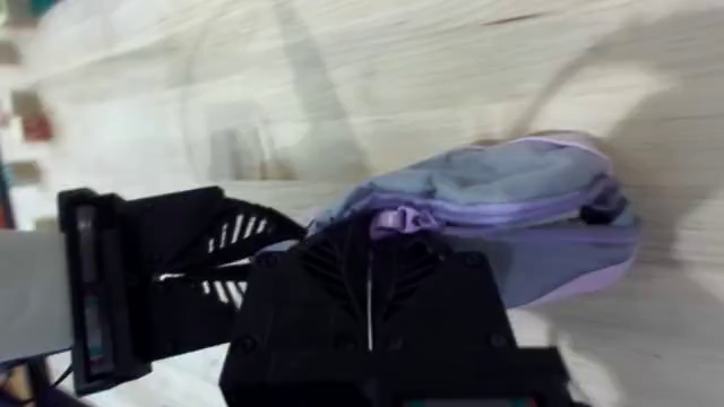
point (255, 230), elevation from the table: 3.3 inches
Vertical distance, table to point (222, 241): 4.0 inches
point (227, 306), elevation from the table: 4.5 inches
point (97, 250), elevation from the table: 6.1 inches
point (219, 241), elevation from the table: 4.1 inches
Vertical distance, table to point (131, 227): 5.4 inches
